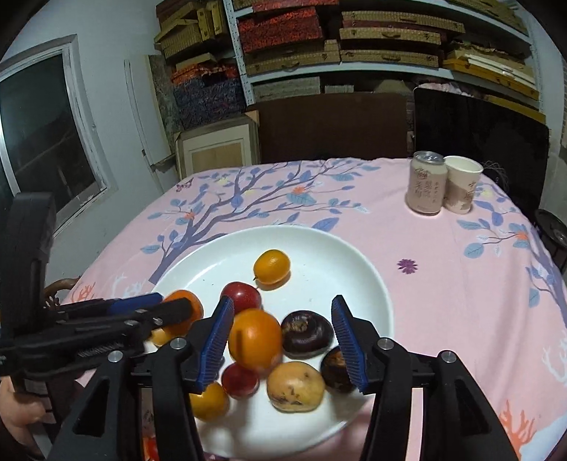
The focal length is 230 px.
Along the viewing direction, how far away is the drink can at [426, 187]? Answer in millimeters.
Estimated at 288 millimeters.
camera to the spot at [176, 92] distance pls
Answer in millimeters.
Estimated at 1294 millimeters.
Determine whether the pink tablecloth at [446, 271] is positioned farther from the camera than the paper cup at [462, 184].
no
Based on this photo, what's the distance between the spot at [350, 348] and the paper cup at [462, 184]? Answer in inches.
Approximately 13.3 inches.
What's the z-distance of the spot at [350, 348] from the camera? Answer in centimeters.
7.9 centimeters from the camera.
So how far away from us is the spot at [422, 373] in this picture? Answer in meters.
I'd estimate 0.058 meters.
